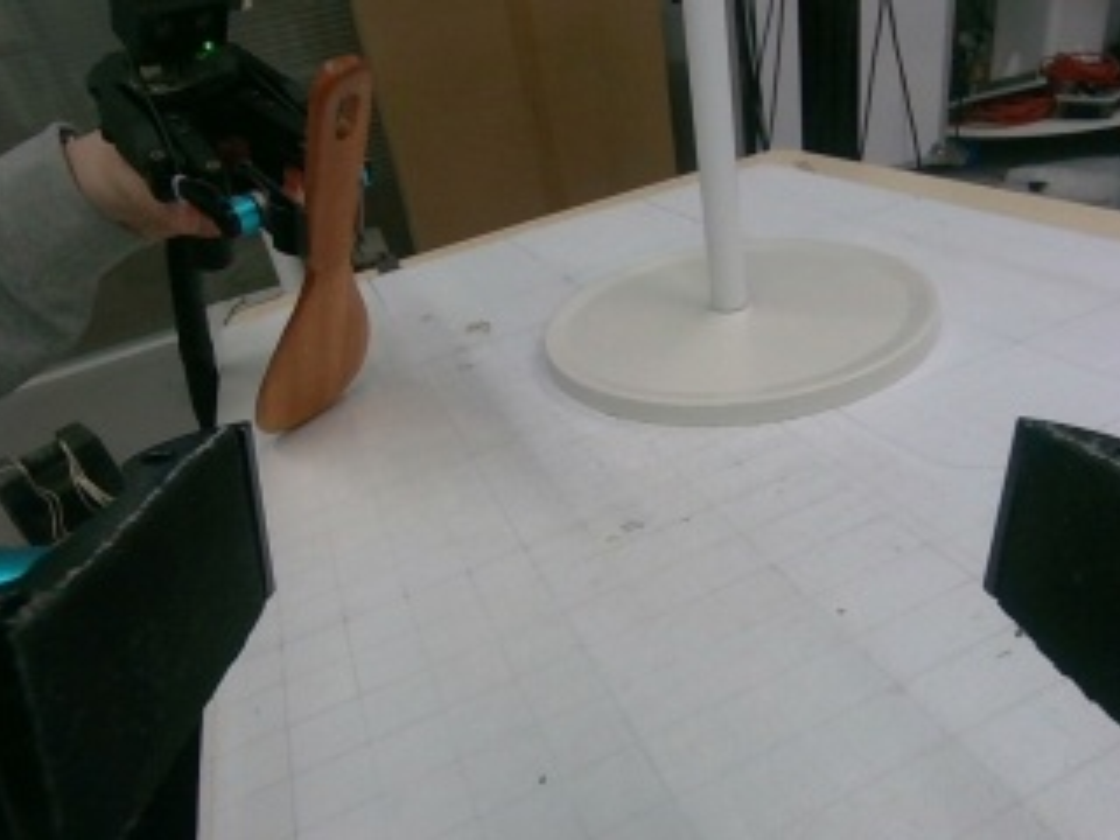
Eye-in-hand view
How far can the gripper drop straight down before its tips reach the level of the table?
I'd estimate 12.2 cm.
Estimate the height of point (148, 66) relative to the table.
Its height is 18.9 cm.
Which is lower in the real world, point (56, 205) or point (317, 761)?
Point (317, 761) is lower.
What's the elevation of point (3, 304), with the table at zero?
Its height is 9.9 cm.
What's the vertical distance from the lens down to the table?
The camera is at 18.3 cm.
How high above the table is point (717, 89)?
Its height is 12.6 cm.
